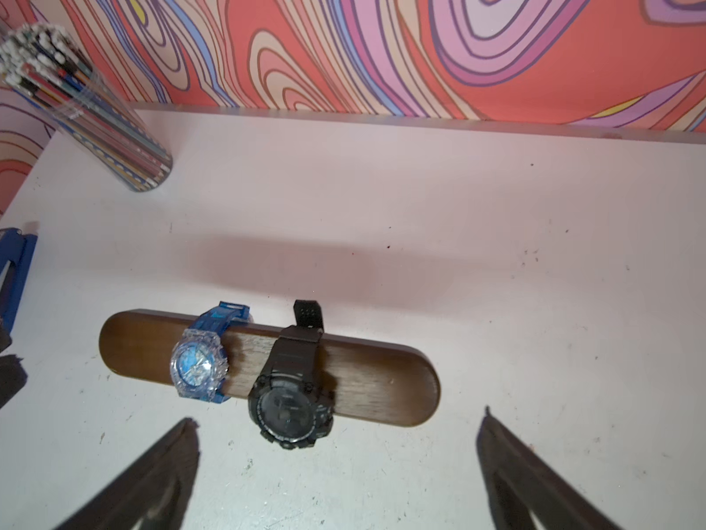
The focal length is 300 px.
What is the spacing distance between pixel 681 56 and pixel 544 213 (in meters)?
0.224

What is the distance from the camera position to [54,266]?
0.420 m

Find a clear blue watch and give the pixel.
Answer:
(199, 365)

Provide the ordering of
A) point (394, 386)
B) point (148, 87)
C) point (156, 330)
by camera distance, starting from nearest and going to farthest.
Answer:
point (394, 386), point (156, 330), point (148, 87)

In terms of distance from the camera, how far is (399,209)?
1.370ft

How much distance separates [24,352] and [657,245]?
0.819m

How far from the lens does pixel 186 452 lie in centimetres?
8.0

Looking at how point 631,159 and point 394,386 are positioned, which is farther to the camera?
point 631,159

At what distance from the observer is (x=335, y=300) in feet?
1.236

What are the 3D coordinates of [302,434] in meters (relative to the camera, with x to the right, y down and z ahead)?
(-0.032, 0.098, 0.183)

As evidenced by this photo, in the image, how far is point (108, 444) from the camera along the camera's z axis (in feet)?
1.086

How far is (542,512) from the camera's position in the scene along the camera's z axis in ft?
0.246

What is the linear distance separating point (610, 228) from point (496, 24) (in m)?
0.277

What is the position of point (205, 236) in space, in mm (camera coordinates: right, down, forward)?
(-215, -39, 422)

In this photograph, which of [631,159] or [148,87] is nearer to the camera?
[631,159]

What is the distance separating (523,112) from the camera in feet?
1.523

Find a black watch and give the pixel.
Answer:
(291,414)

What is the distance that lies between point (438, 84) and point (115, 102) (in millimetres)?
445

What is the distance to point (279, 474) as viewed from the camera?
0.313 meters
